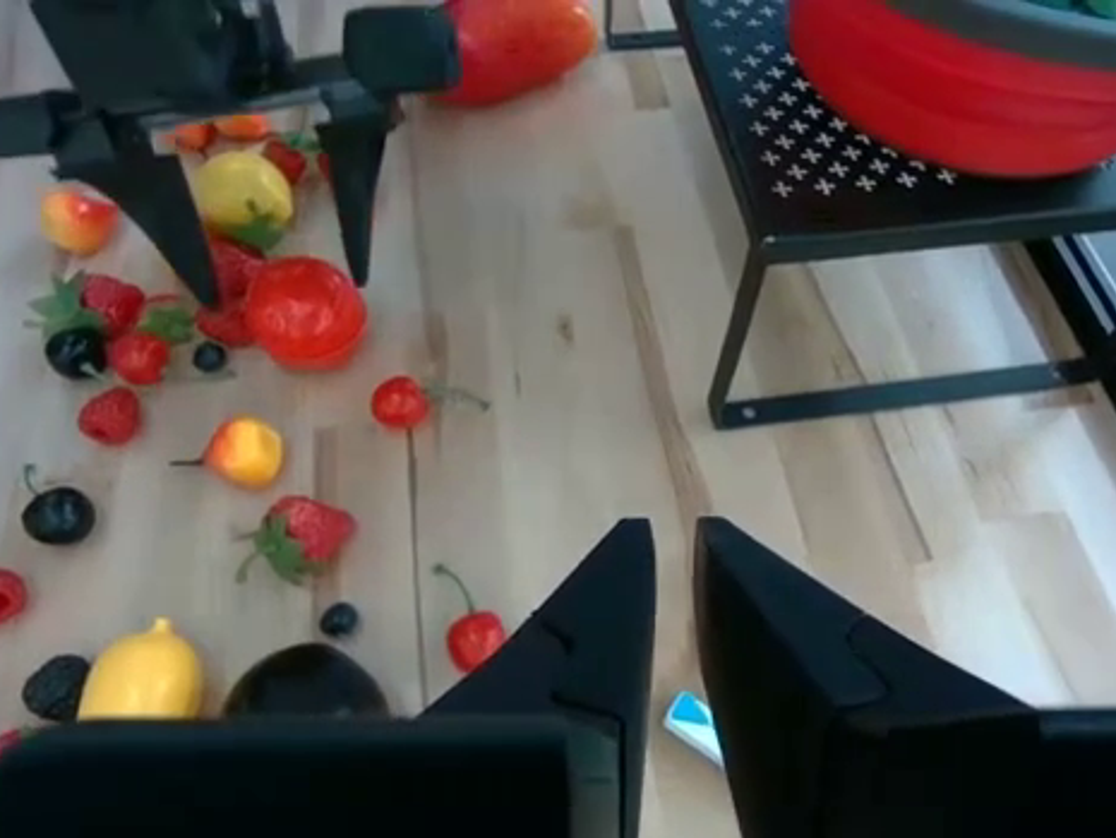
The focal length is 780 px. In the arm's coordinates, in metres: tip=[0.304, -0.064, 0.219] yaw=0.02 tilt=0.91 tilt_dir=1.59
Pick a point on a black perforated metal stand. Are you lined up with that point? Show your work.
Black perforated metal stand: pixel (843, 200)
Spot straight below the gripper: (633, 786)
Gap right in the image ≈ 0.071 m
Gap up in the image ≈ 0.174 m
Image right, in the arm's axes = (cos(yaw), sin(yaw)) = (cos(0.02), sin(0.02)) = (1.000, 0.020)
Image up, in the arm's axes = (-sin(yaw), cos(yaw)) = (-0.020, 1.000)
Move = gap right · image right + gap up · image up = 0.071 · (1.000, 0.020) + 0.174 · (-0.020, 1.000) = (0.068, 0.175) m
New position = tip + move = (0.304, -0.064) + (0.068, 0.175) = (0.372, 0.111) m
Distance to move = √(0.068² + 0.175²) = 0.188 m
Lined up (within 0.02 m)? 0.188 ≥ 0.02, so no
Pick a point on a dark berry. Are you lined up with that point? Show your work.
Dark berry: pixel (54, 685)
Spot straight below the gripper: (633, 786)
Gap right in the image ≈ -0.219 m
Gap up in the image ≈ 0.029 m
Image right, in the arm's axes = (cos(yaw), sin(yaw)) = (cos(0.02), sin(0.02)) = (1.000, 0.020)
Image up, in the arm's axes = (-sin(yaw), cos(yaw)) = (-0.020, 1.000)
Move = gap right · image right + gap up · image up = -0.219 · (1.000, 0.020) + 0.029 · (-0.020, 1.000) = (-0.220, 0.025) m
New position = tip + move = (0.304, -0.064) + (-0.220, 0.025) = (0.084, -0.039) m
Distance to move = √((-0.220)² + 0.025²) = 0.221 m
Lined up (within 0.02 m)? 0.221 ≥ 0.02, so no
